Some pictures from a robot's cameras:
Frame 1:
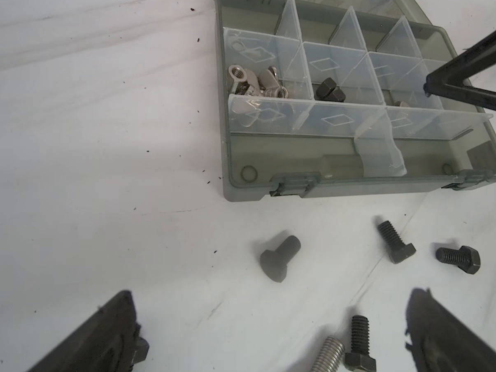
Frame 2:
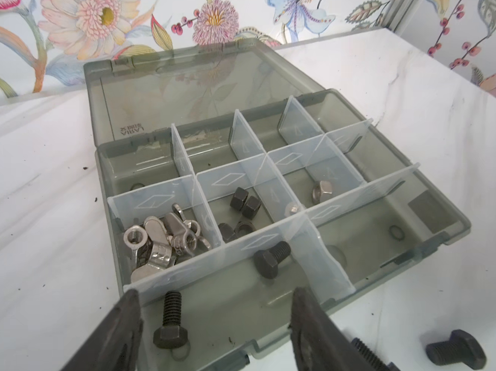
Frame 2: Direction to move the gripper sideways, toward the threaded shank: left.
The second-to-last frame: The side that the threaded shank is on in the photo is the right.
